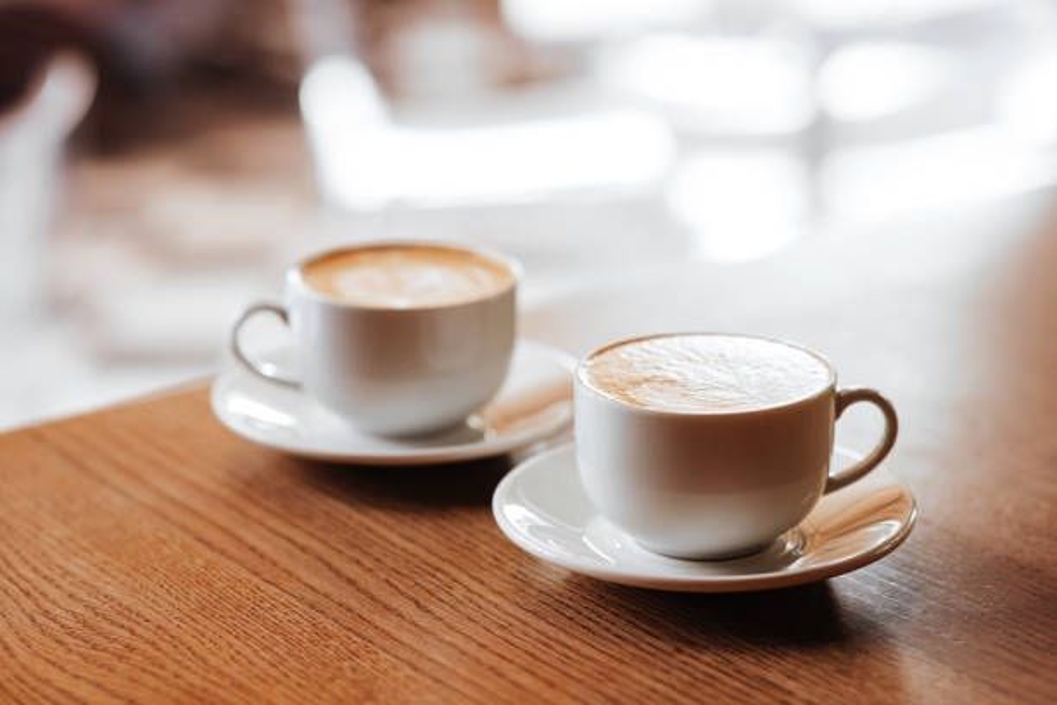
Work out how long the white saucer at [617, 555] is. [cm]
approx. 14.6cm
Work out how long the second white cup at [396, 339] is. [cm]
approx. 11.5cm
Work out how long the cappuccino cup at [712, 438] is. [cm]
approx. 11.0cm
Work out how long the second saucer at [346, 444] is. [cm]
approx. 14.9cm
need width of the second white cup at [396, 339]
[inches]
approx. 3.0in
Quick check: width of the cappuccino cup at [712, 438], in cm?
approx. 7.8cm
